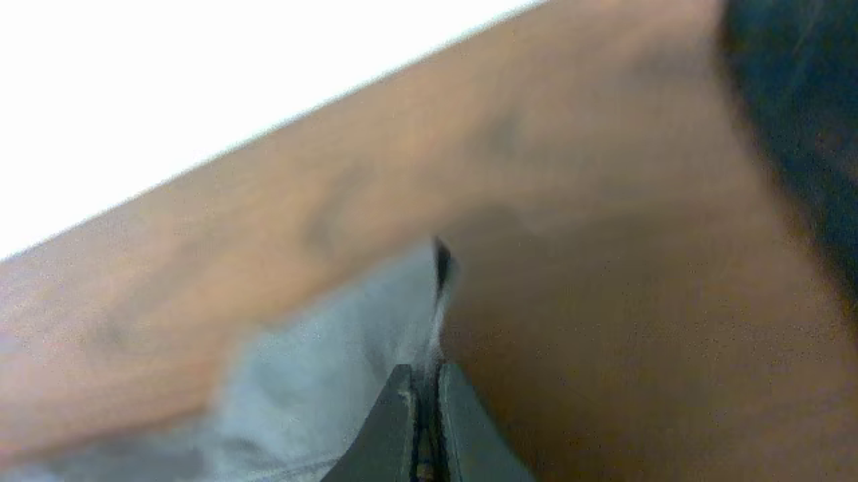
am i left of the grey fabric at (309, 375)
Answer yes or no. Answer: no
3 cm forward along the gripper axis — would that still leave it short of the grey fabric at (309, 375)? Answer yes or no. Answer: yes
